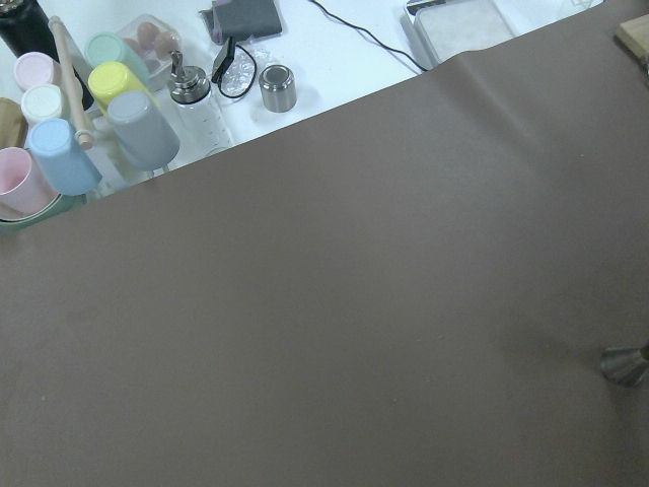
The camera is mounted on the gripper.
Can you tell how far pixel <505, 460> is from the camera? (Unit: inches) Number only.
17.1
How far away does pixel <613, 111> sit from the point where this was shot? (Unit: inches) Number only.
24.0
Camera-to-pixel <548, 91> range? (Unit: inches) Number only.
24.8
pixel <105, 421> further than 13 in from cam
yep
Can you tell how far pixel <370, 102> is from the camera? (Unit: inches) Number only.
25.2
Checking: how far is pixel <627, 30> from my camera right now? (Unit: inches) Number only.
25.6
